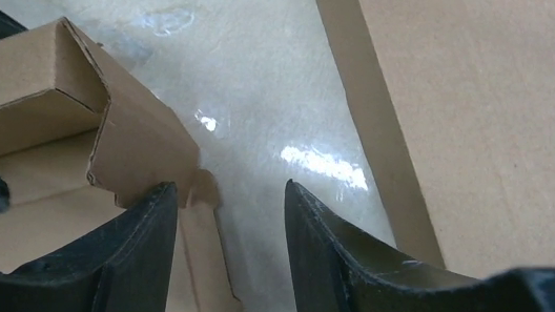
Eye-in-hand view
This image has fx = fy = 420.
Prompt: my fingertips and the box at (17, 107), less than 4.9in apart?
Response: Yes.

